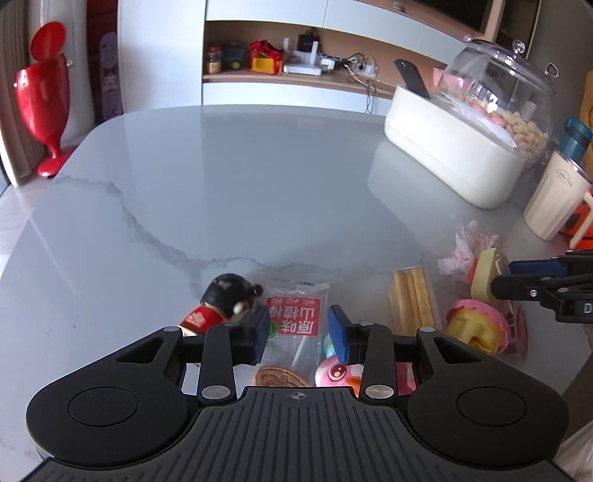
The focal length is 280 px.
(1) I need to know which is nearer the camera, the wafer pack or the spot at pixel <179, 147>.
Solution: wafer pack
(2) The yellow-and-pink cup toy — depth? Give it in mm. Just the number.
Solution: 157
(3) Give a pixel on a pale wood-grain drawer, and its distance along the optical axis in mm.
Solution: pale wood-grain drawer not found
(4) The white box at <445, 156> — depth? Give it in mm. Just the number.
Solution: 357
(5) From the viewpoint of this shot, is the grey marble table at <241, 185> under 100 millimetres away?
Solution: no
